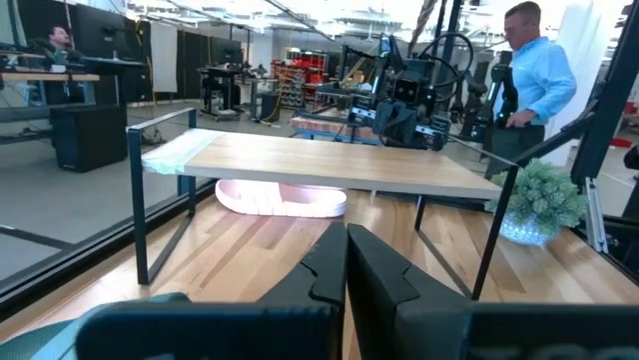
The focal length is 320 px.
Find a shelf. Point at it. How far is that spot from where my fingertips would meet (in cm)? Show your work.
Where the fingertips would meet: pixel (351, 239), depth ≈ 11.0 cm
Shelf: pixel (329, 165), depth ≈ 38.1 cm
Ahead = object depth - fingertip depth = 38.1 - 11.0 = 27.1 cm
Right of the fingertips ≈ 0.0 cm
Down from the fingertips ≈ -3.9 cm
Total distance = sqrt(ahead^2 + right^2 + down^2) = sqrt(27.1^2 + 0.0^2 + (-3.9)^2) = 27.4 cm
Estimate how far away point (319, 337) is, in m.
0.035
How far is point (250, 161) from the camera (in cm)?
36.5
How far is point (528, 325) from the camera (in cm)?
3.6
